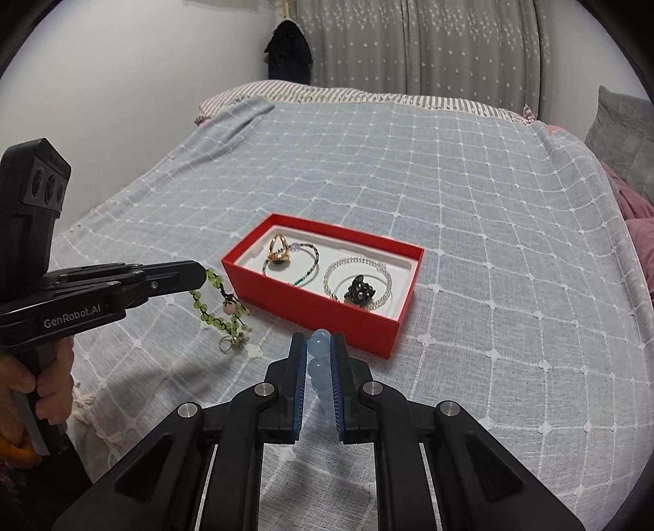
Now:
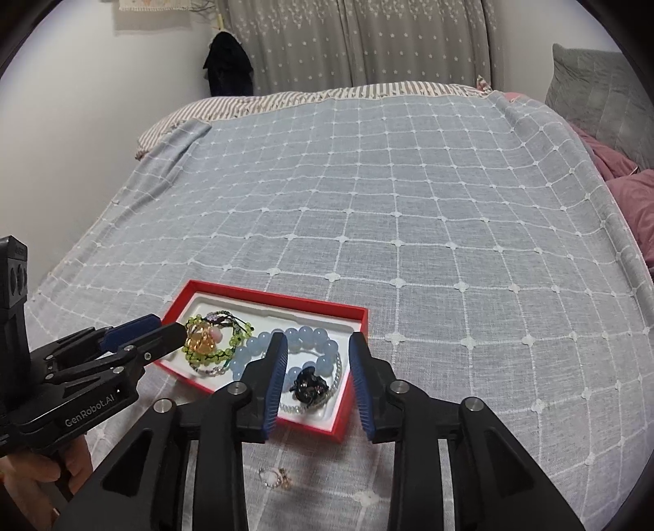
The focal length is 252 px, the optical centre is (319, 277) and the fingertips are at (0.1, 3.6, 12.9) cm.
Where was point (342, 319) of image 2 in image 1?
[403, 256]
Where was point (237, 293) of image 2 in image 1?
[317, 228]
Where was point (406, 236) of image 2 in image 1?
[447, 222]
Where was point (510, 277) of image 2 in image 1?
[528, 269]
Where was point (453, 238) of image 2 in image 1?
[485, 232]
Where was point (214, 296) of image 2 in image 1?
[292, 229]
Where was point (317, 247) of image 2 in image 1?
[375, 216]
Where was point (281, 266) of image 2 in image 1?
[345, 224]
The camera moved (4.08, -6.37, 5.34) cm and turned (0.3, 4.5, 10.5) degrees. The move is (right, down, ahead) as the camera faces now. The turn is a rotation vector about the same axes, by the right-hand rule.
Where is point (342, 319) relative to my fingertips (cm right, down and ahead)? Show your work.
Match in image 1: (403, 256)
Lens distortion: small
Without the rotation = (403, 256) rotated by (-0.3, -4.5, -10.5) degrees = (377, 245)
Shift in y = 245 − 319 = -74 px
Pixels from centre = 245 − 277 = -32 px
Depth = (focal length × move down − pixels from centre × move ahead) / shift = (252 × (-6.37) − (-32) × 5.34) / (-74) = (-1605.24 − (-170.88)) / (-74) = -1434.36 / (-74) = 19.4 cm
Right of the camera = (x − centre x) × depth / focal length = (342 − 319) × 19.4 / 252 = 1.8 cm
Down from the camera = (y − centre y) × depth / focal length = (319 − 277) × 19.4 / 252 = 3.2 cm
From the fingertips = (right, down, depth) − fingertips = (1.8, 3.2, 19.4) − (0.1, 3.6, 12.9) = (1.7, -0.4, 6.5) cm
Between the fingers? no
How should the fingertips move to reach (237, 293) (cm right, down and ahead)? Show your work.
Match in image 1: (317, 228)
Lens distortion: small
Without the rotation = (317, 228) rotated by (-0.3, -4.5, -10.5) degrees = (288, 232)
Shift in y = 232 − 293 = -61 px
Pixels from centre = 232 − 277 = -45 px
Depth = (focal length × move down − pixels from centre × move ahead) / shift = (252 × (-6.37) − (-45) × 5.34) / (-61) = (-1605.24 − (-240.3)) / (-61) = -1364.94 / (-61) = 22.4 cm
Right of the camera ≈ -7.7 cm
Down from the camera ≈ 1.6 cm
From the fingertips = (right, down, depth) − fingertips = (-7.7, 1.6, 22.4) − (0.1, 3.6, 12.9) = (-7.8, -2.0, 9.5) cm
Between the fingers? no
